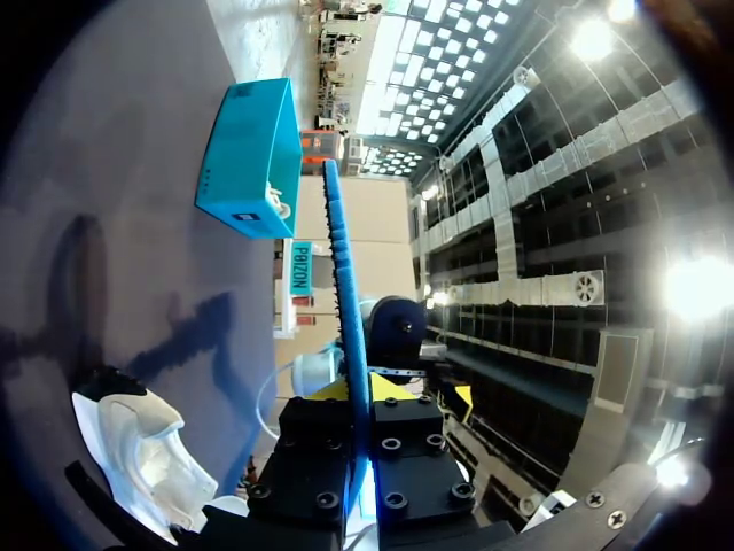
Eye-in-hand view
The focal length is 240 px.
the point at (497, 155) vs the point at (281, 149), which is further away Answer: the point at (497, 155)
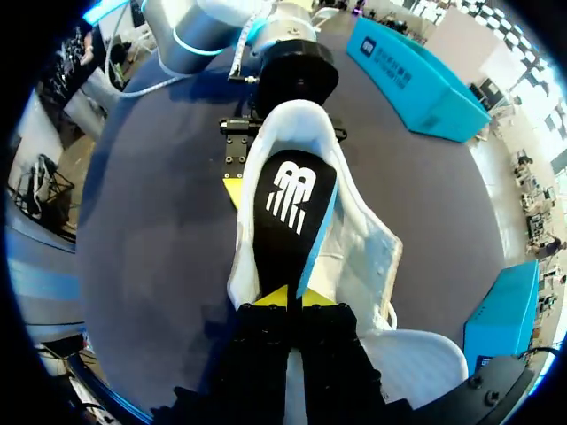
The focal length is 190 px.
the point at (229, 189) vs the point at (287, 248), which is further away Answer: the point at (229, 189)
